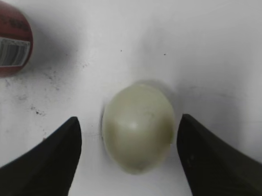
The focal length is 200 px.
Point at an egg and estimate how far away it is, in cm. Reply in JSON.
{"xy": [138, 126], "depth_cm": 11.8}
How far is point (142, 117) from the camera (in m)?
0.120
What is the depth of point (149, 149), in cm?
12.1
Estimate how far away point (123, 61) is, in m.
0.156
